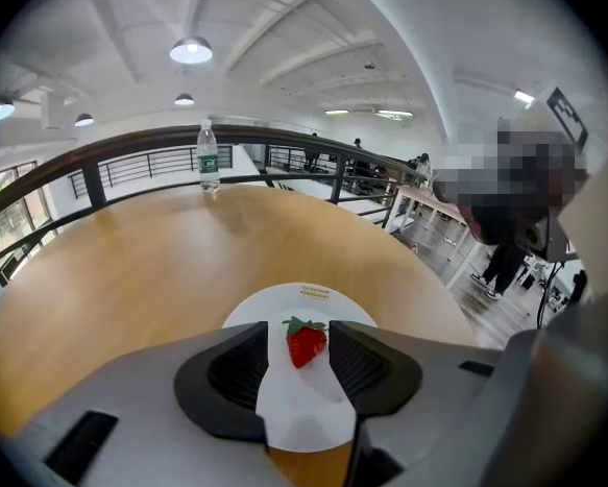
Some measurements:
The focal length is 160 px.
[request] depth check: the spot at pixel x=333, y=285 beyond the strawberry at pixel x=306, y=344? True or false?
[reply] True.
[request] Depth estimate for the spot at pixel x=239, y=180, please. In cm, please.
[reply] 67.1 centimeters.
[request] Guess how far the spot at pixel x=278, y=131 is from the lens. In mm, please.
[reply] 655 millimeters.
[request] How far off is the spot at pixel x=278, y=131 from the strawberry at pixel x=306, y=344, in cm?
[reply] 82.8 centimeters.
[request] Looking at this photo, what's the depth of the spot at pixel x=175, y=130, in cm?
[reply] 39.7 centimeters.
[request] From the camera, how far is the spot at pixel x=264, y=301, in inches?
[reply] 5.9 inches.
